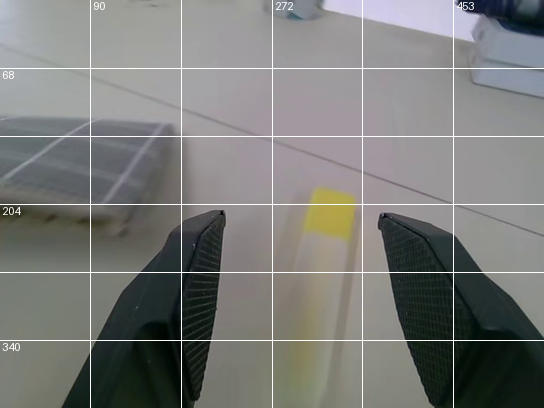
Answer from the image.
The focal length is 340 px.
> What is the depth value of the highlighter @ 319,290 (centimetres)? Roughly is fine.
The highlighter @ 319,290 appears at a camera distance of 17 centimeters.
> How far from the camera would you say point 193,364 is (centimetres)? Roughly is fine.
The distance between the camera and point 193,364 comes out to 7 centimeters.
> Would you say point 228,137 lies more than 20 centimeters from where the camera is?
yes
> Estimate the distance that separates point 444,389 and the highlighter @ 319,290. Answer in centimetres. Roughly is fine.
As the crow flies, point 444,389 to the highlighter @ 319,290 is 10 centimeters.
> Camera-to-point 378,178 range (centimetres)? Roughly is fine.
Seen from the camera, point 378,178 lies at a depth of 26 centimeters.
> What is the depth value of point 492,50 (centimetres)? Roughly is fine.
Seen from the camera, point 492,50 lies at a depth of 37 centimeters.
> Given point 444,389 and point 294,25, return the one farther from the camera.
Between point 444,389 and point 294,25, the object deeper in the scene is point 294,25.
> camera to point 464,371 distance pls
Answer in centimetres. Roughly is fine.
The photo places point 464,371 at a depth of 6 centimeters.
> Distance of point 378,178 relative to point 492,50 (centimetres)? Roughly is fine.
A straight line from point 492,50 to point 378,178 would be 25 centimeters long.
